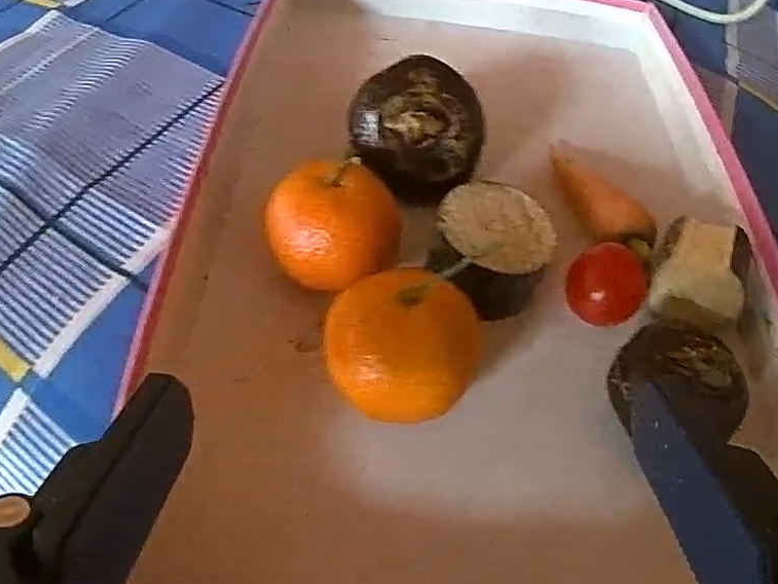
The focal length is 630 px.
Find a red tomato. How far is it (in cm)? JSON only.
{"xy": [604, 282], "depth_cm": 18.2}
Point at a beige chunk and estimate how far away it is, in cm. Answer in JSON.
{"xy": [699, 272], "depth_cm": 18.0}
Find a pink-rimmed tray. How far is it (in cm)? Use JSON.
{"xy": [253, 66], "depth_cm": 23.7}
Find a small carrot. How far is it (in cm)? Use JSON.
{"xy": [599, 196], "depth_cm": 21.5}
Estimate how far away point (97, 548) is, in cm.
6.8
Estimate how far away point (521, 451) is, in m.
0.163
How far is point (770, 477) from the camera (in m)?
0.075
